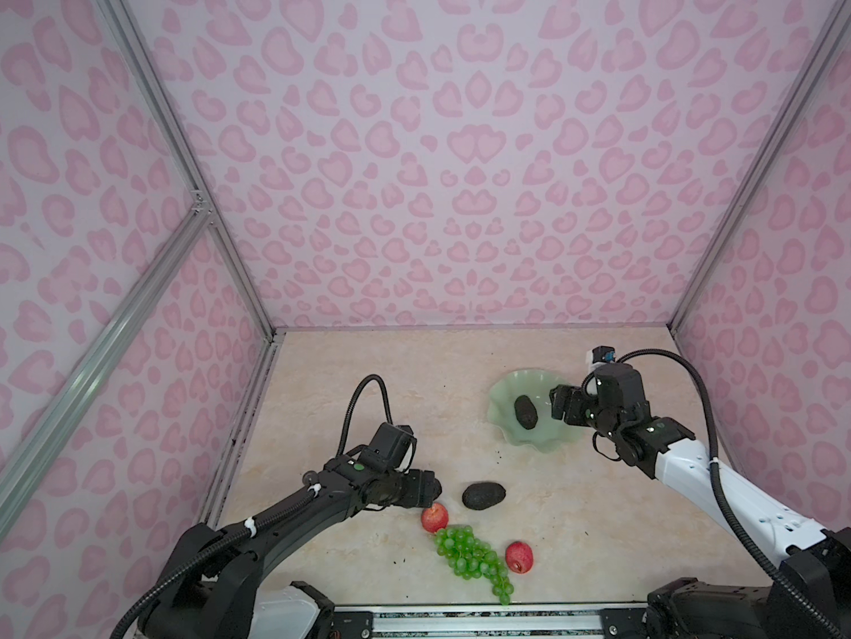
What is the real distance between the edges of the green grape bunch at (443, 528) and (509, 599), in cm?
17.2
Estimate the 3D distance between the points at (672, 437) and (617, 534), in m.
0.37
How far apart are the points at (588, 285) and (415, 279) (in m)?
0.47
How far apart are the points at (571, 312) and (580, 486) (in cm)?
52.5
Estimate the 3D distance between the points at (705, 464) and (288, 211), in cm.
96.1
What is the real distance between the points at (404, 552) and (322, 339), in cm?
64.7
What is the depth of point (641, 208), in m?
0.99
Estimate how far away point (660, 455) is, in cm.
56.9
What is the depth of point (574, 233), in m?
1.04
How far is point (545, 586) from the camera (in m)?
0.80
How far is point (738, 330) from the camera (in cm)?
101.8
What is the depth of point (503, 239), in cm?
105.6
